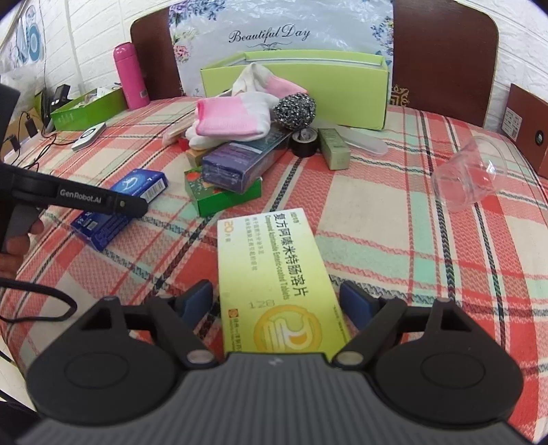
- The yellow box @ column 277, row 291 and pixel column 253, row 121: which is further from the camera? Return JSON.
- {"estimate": "pixel column 253, row 121"}
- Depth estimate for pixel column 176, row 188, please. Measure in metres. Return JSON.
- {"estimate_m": 0.26}
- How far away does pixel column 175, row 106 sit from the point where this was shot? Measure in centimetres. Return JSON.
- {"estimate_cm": 49}
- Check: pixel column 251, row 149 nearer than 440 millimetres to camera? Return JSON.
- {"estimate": true}
